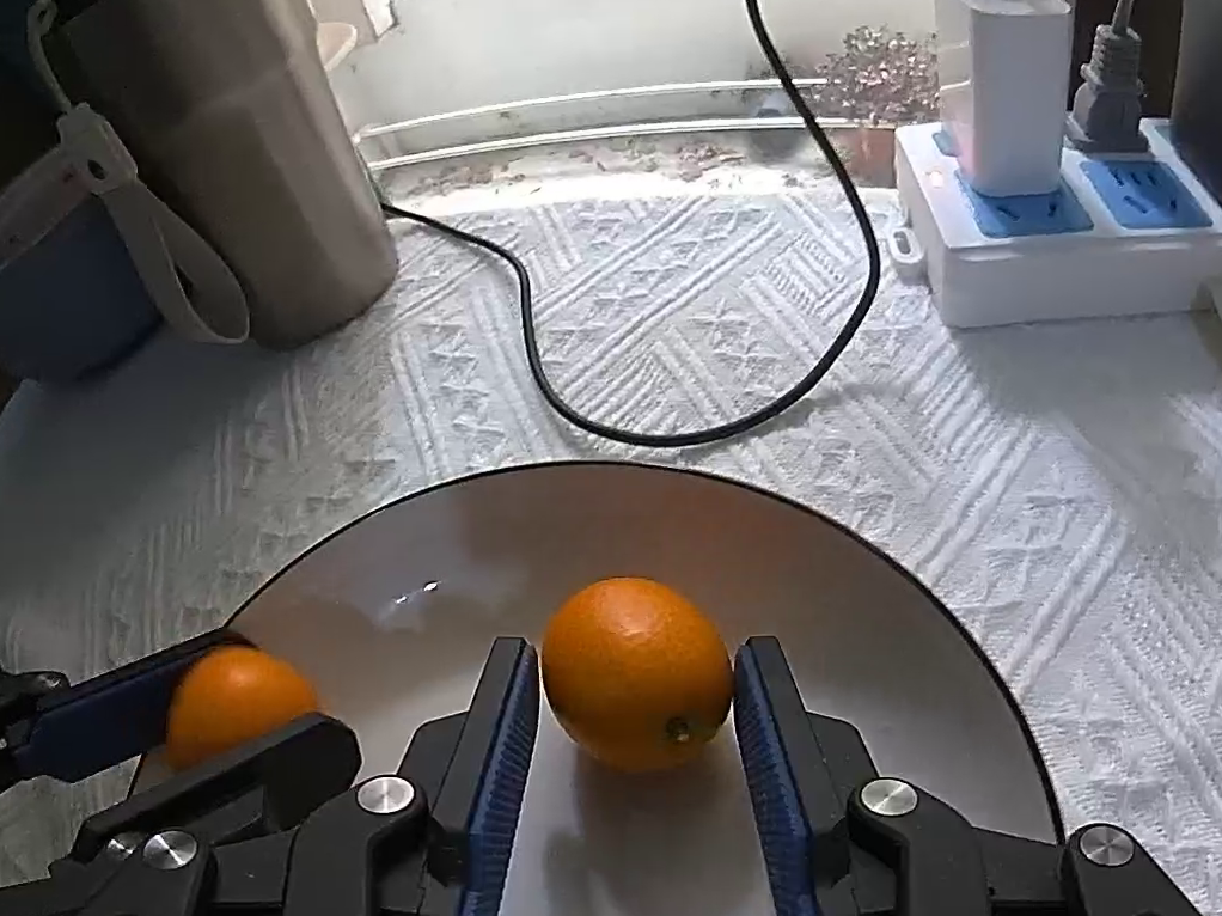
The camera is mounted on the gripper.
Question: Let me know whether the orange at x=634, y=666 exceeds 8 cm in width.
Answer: no

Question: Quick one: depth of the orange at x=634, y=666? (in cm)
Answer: Roughly 11.2 cm.

